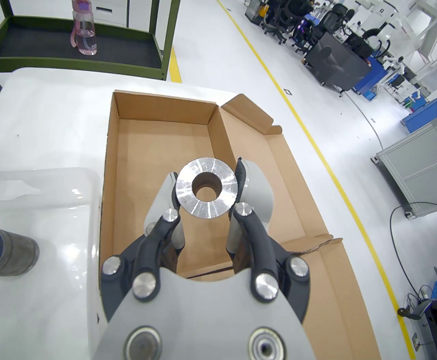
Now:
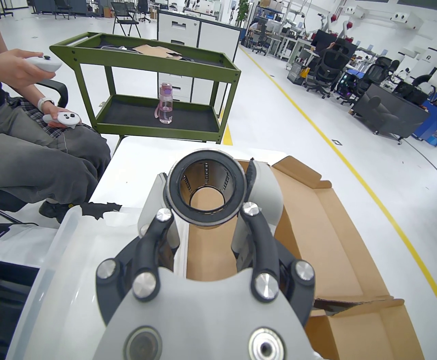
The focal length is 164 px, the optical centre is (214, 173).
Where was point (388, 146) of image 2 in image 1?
[331, 98]
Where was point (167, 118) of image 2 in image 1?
[89, 46]
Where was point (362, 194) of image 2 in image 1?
[305, 143]
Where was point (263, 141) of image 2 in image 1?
[216, 87]
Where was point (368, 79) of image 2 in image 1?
[323, 27]
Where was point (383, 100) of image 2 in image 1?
[334, 51]
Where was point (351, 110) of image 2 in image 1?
[303, 60]
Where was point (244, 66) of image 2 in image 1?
out of view
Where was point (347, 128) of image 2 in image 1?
[298, 78]
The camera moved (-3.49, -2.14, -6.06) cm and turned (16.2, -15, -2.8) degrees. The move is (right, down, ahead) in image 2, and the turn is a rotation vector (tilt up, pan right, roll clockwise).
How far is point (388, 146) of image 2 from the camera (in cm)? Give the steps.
Same point in image 1: (331, 98)
Lens distortion: too large to triangulate
Estimated depth ≈ 238.5 cm
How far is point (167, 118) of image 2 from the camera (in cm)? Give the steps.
Same point in image 1: (89, 46)
Lens distortion: too large to triangulate
Estimated depth ≈ 95.4 cm
